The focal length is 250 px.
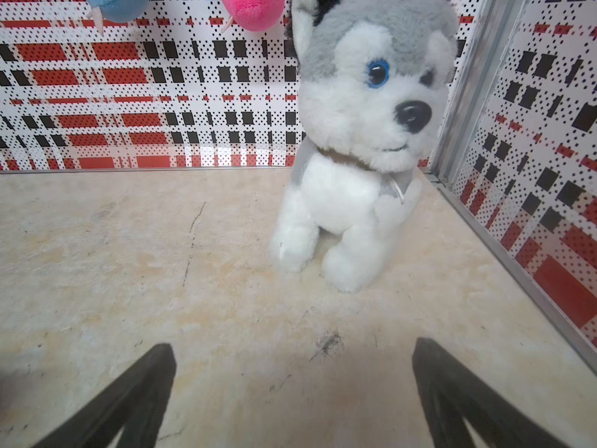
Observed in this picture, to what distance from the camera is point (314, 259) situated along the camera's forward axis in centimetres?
28.8

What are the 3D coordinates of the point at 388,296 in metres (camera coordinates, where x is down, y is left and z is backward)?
(0.067, -0.089, -0.254)

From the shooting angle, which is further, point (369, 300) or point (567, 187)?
point (567, 187)

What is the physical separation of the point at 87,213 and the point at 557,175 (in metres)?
0.614

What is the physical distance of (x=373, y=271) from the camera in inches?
9.46

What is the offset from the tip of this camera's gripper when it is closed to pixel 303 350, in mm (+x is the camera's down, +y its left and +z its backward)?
(50, -6, -117)

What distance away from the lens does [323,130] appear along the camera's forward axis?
18.3 centimetres

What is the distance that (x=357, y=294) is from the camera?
0.839 ft

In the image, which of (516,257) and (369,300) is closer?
(369,300)

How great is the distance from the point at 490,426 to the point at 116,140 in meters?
0.611

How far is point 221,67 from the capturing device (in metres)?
0.411

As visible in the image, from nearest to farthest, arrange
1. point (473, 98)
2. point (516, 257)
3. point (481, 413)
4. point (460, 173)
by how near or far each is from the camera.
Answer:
point (481, 413), point (516, 257), point (473, 98), point (460, 173)

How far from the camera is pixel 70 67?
398 millimetres

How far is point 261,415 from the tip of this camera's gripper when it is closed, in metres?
0.115

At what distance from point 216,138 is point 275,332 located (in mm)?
384

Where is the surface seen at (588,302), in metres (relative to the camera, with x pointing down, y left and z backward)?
(0.077, -0.308, -0.276)

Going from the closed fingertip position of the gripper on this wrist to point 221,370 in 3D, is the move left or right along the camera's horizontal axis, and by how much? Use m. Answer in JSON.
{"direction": "left", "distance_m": 0.059}

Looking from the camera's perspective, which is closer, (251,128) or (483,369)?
(483,369)

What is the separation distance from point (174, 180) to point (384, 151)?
37.5 cm

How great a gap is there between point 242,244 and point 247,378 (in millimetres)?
146

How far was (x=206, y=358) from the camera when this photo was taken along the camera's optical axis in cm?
20.6

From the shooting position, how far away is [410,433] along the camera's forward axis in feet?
0.568

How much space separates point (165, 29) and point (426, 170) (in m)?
0.498

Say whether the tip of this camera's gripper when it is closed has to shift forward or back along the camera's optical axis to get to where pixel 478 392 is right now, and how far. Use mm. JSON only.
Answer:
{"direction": "back", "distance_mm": 26}

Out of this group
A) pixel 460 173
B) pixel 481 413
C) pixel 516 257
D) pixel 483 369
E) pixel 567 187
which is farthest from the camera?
pixel 460 173

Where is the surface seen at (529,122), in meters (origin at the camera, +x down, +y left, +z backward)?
(-0.123, -0.300, -0.333)

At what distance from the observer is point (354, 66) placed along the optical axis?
0.512ft
